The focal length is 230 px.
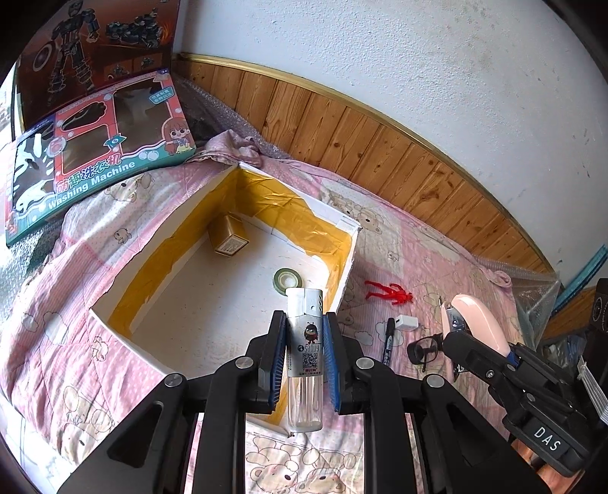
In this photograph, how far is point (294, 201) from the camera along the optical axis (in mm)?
369

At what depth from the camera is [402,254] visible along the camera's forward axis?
0.55 meters

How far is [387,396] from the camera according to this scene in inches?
2.41

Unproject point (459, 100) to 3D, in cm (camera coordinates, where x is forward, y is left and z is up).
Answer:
(36.9, -37.4, 37.7)

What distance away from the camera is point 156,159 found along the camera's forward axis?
0.36m

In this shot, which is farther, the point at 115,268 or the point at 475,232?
the point at 475,232

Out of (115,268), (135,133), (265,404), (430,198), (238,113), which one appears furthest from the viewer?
(430,198)

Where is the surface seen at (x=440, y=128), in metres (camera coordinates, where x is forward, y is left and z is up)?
(0.445, -0.340, 0.322)

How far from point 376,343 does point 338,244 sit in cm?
19.0

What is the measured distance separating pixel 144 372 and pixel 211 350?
0.351 feet

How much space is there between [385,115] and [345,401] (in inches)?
23.29

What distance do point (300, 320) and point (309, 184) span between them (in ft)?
1.68

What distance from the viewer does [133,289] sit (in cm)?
22.7

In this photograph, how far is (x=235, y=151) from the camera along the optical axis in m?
0.50

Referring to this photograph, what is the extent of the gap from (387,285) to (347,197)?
0.26 m

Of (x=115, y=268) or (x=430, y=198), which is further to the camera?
(x=430, y=198)

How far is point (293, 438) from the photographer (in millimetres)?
250

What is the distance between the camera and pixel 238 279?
36.5cm

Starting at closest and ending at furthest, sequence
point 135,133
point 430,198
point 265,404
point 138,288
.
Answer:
point 265,404 < point 138,288 < point 135,133 < point 430,198

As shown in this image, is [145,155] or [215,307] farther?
[145,155]

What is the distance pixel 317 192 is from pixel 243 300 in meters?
0.34

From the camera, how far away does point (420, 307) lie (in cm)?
47.1

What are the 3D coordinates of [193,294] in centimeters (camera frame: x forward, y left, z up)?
(32.4, 16.8, -5.6)
